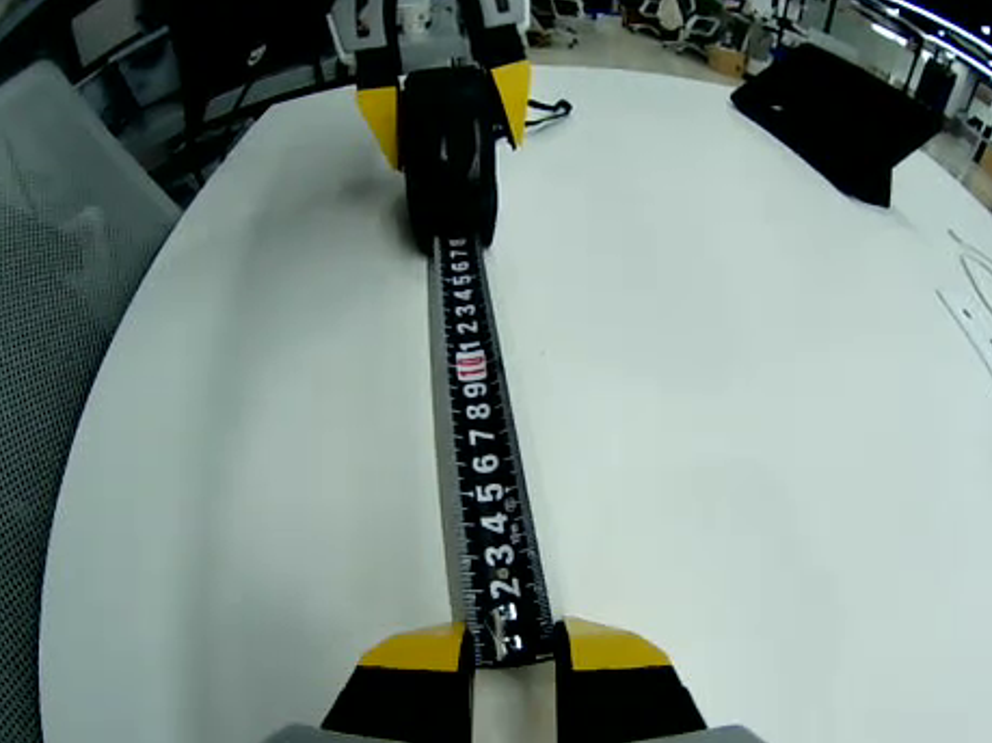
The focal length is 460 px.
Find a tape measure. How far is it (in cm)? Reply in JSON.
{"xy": [496, 554], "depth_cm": 12.6}
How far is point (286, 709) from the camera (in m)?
0.11
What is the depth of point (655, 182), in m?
0.28
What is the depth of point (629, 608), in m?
0.13
